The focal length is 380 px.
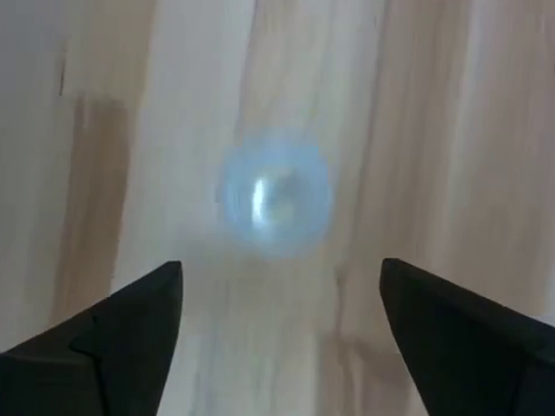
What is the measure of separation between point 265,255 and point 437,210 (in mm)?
71

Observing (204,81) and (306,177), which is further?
(204,81)

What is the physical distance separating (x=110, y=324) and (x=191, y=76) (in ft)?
0.41

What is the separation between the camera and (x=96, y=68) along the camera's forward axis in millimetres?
166

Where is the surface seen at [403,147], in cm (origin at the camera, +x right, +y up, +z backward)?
(5.0, 2.4, -15.8)

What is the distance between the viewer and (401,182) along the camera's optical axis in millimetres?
158

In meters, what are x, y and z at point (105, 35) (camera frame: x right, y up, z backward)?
(-0.077, 0.077, -0.166)

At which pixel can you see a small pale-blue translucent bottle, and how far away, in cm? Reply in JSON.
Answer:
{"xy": [276, 197], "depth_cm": 9.9}

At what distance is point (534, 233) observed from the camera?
155 millimetres

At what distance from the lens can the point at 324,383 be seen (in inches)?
6.22

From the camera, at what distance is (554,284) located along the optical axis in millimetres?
154

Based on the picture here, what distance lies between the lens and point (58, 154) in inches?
6.52

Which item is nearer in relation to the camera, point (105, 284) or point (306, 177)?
point (306, 177)

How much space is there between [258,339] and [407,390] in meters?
0.06

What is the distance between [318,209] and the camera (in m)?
0.10

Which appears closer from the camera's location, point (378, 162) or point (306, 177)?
point (306, 177)

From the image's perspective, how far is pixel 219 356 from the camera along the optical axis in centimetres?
16.0

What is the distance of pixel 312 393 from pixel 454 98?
13.2 cm
